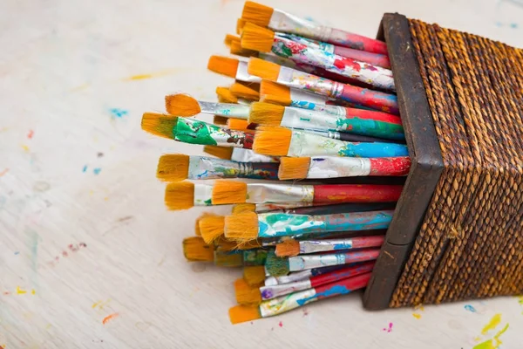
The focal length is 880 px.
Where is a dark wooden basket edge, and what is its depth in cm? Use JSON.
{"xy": [418, 167], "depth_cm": 69.6}
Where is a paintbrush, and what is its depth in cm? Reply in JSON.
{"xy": [301, 192], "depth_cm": 74.0}
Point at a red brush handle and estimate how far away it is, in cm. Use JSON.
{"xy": [356, 193], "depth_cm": 74.9}
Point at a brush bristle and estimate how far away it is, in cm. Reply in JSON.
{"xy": [272, 140], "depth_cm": 70.0}
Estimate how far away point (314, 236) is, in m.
0.770
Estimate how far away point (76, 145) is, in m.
0.917
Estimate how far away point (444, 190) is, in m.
0.712
